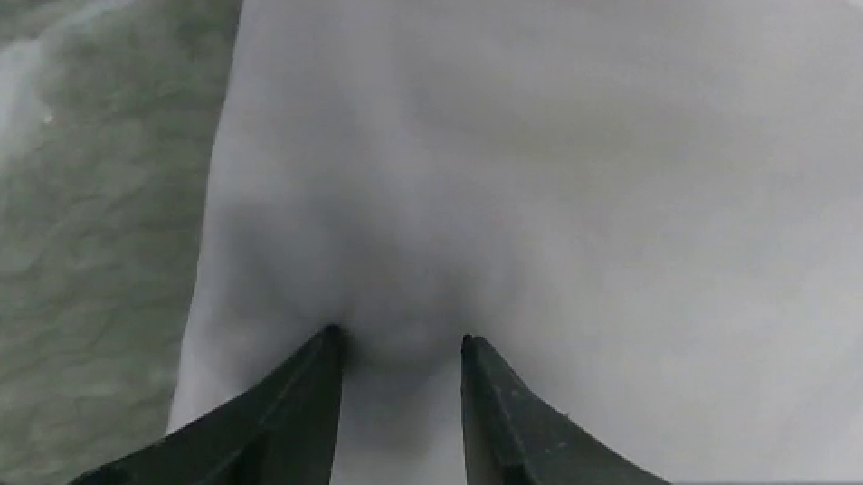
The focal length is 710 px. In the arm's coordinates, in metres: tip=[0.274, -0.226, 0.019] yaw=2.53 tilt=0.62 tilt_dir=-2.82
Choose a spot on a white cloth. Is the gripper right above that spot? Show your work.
White cloth: at (632, 105)
Where the gripper would land: (398, 349)
Offset right in the picture ≈ 0.049 m
Offset up in the picture ≈ 0.049 m
Picture right, in the arm's axes = (cos(yaw), sin(yaw)) = (cos(2.53), sin(2.53)) = (-0.819, 0.574)
Picture up, in the arm's axes = (-sin(yaw), cos(yaw)) = (-0.574, -0.819)
Move = offset right × picture right + offset up × picture up = 0.049 × (-0.819, 0.574) + 0.049 × (-0.574, -0.819) = (-0.068, -0.012) m
New position = tip + move = (0.274, -0.226) + (-0.068, -0.012) = (0.206, -0.238) m
Length of the move = √((-0.068)² + (-0.012)²) = 0.069 m
Lined up (within 0.02 m)? 0.069 ≥ 0.02, so no
